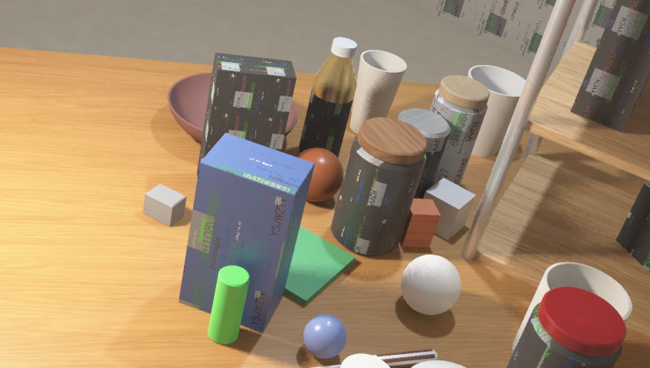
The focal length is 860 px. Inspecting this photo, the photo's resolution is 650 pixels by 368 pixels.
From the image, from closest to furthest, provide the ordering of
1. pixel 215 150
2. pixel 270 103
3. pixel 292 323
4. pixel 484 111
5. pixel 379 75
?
pixel 215 150 → pixel 292 323 → pixel 270 103 → pixel 484 111 → pixel 379 75

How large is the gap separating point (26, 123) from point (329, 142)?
382 millimetres

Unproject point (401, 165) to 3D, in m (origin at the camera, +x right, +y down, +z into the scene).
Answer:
(0.083, -0.020, 0.932)

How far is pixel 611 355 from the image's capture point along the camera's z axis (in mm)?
757

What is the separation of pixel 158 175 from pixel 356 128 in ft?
1.04

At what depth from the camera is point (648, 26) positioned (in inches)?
35.46

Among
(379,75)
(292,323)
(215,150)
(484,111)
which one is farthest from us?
(379,75)

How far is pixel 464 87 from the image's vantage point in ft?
3.52

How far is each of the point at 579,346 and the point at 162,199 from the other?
0.47 meters

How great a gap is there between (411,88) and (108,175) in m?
0.56

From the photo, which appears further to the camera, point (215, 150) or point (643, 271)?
point (643, 271)

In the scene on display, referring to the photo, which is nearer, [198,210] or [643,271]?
[198,210]

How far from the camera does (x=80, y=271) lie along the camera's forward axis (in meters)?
0.88

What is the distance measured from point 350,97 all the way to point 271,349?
369mm

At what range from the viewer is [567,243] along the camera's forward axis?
3.585 ft

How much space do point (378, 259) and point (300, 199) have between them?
22.7 centimetres

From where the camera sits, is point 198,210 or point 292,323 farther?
point 292,323

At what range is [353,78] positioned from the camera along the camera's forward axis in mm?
1073

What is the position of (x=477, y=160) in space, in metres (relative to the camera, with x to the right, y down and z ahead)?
(0.221, -0.034, 1.242)

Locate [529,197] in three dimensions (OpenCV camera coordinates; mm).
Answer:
(277, 18, 1166)

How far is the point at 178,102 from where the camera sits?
3.764 ft

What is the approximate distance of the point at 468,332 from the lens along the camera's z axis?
92.8 centimetres

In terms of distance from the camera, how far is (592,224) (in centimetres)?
114.4
